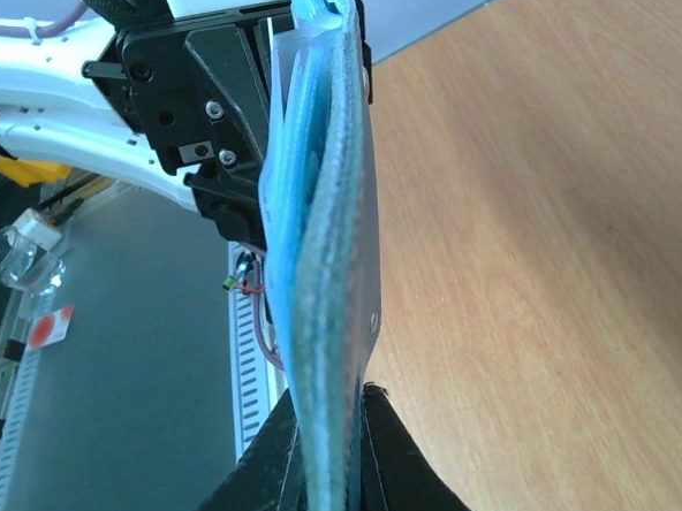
By what amount is the spot at pixel x=148, y=412 deeper than the spot at pixel x=569, y=505?
About 19.7 centimetres further away.
Depth estimate for the spot at pixel x=679, y=153, please.
37.7 centimetres.
Now find how far the spot at pixel x=148, y=412 is from the spot at pixel x=681, y=25.
The distance is about 67.1 centimetres.
Give me the range from the camera to the spot at pixel x=370, y=456.
I'd estimate 6.6 centimetres.
